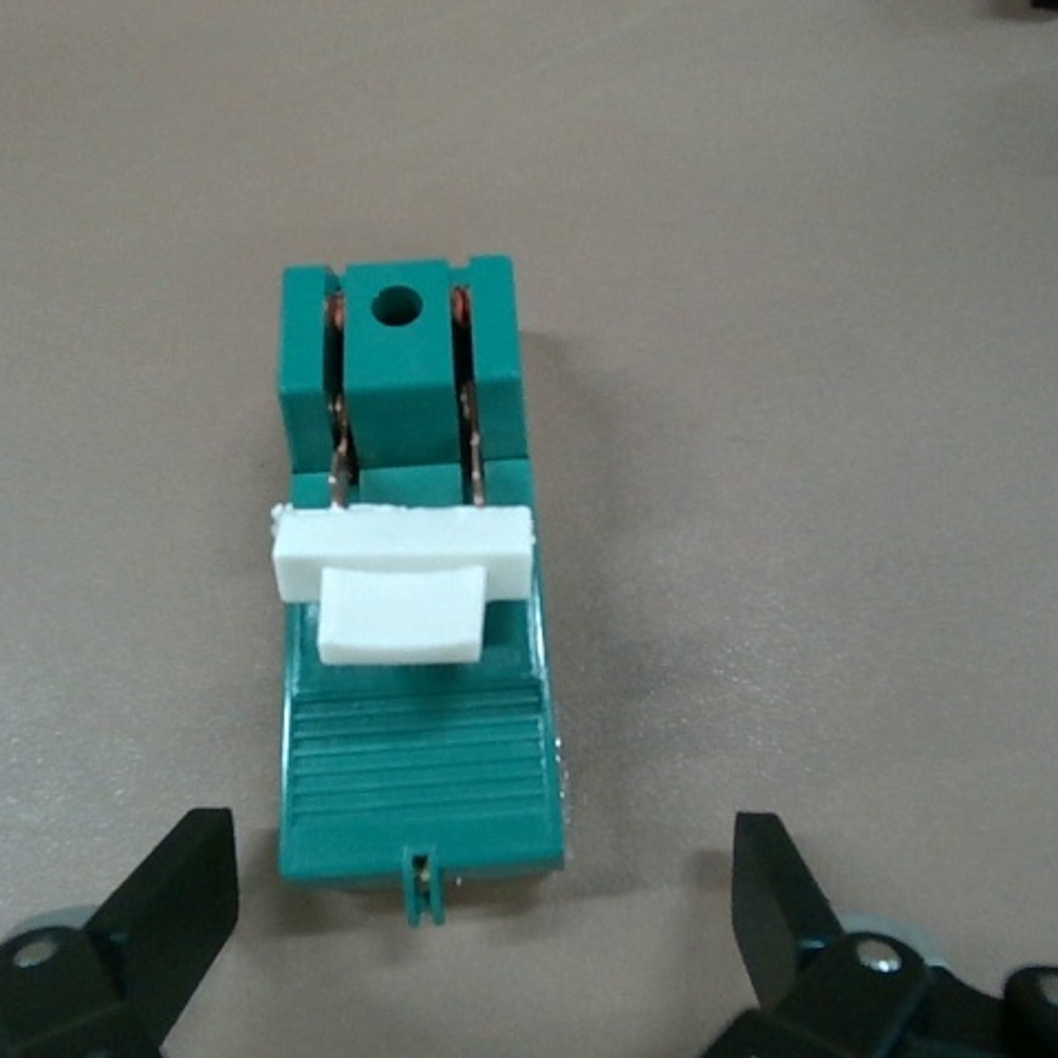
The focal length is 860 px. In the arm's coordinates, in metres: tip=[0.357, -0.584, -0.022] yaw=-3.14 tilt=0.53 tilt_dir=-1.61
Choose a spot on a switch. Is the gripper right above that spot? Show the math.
Switch: pixel (417, 752)
Spot straight below the gripper: (484, 861)
Error right in the image ≈ -0.009 m
Error up in the image ≈ 0.013 m
Image right, in the arm's axes = (cos(yaw), sin(yaw)) = (cos(-3.14), sin(-3.14)) = (-1.000, -0.002)
Image up, in the arm's axes = (-sin(yaw), cos(yaw)) = (0.002, -1.000)
Move = error right × image right + error up × image up = -0.009 × (-1.000, -0.002) + 0.013 × (0.002, -1.000) = (0.009, -0.013) m
New position = tip + move = (0.357, -0.584) + (0.009, -0.013) = (0.366, -0.597) m
Distance to move = √(0.009² + (-0.013)²) = 0.016 m
Lined up (within 0.02 m)? 0.016 < 0.02, so yes
